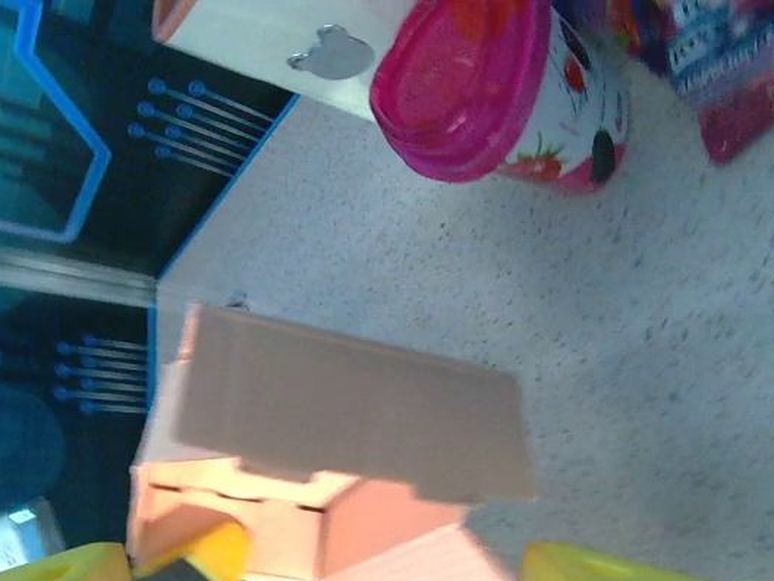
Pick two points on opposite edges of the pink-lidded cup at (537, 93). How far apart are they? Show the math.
Real span ≈ 12.7 cm
Edge pixels: (375, 80), (627, 101)
Span in the image = √((627 − 375)² + (101 − 80)²) = 253 px
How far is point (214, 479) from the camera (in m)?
0.288
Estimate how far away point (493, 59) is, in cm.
23.2
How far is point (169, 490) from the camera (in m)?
0.291
